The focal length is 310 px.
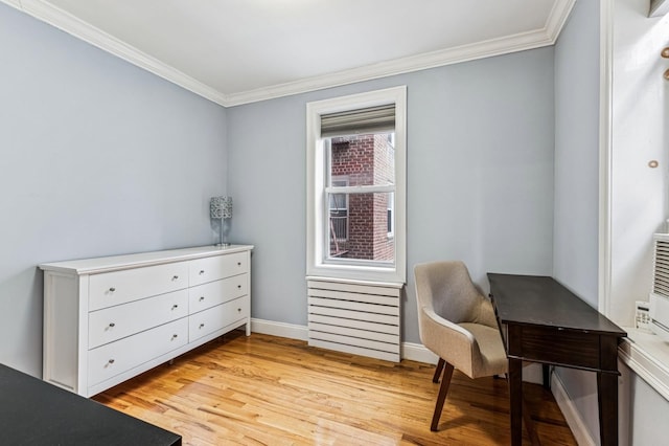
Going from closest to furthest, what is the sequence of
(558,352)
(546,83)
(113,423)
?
(113,423), (558,352), (546,83)

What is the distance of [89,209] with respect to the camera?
222 cm

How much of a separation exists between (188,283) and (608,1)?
305 centimetres

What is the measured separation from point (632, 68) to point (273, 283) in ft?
9.82

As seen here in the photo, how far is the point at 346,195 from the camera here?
3090 mm

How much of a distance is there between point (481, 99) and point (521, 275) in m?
1.38

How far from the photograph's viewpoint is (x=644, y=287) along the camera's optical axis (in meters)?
1.30

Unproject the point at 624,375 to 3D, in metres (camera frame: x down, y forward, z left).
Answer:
(0.61, 1.22, -1.16)

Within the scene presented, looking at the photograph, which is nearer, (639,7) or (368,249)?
(639,7)

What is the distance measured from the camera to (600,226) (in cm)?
141

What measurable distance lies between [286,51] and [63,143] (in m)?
1.74

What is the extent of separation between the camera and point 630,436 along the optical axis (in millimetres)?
1179

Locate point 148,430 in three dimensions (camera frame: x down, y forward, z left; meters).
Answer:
(0.34, 0.51, 0.31)

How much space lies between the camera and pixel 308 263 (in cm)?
301

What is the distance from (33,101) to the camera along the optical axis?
76.5 inches

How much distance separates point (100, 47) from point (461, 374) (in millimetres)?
3691

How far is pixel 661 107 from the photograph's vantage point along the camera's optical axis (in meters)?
1.29

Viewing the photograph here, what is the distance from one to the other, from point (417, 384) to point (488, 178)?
1.64 metres

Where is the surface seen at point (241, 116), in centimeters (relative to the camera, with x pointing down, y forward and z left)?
(-117, 337, 102)

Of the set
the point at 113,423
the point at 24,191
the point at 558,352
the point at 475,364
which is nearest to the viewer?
the point at 113,423

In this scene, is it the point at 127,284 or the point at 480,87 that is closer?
the point at 127,284

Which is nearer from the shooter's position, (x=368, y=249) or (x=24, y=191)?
(x=24, y=191)

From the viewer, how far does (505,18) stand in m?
2.07
